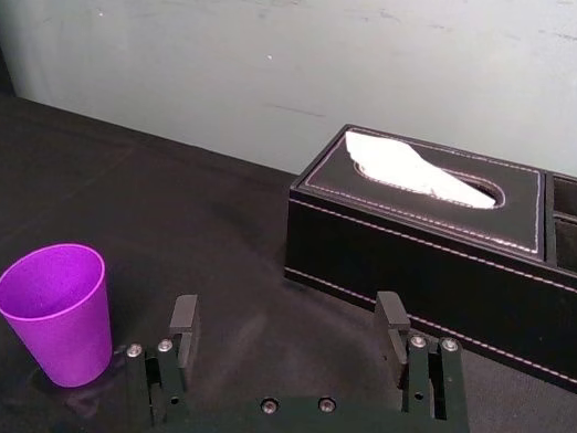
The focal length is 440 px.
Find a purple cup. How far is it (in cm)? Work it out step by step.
Position in the image: (50, 295)
Edges: (27, 254), (109, 362)
Size in the image = √((109 − 27)² + (362 − 254)²) = 136 px
Actual size ≈ 9.3 cm
Distance from the camera = focal length × actual size ÷ size in the image = 440 × 9.3 ÷ 136 = 30.1 cm
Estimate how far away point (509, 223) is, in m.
0.293
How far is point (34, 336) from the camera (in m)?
0.251
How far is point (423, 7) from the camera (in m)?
0.601
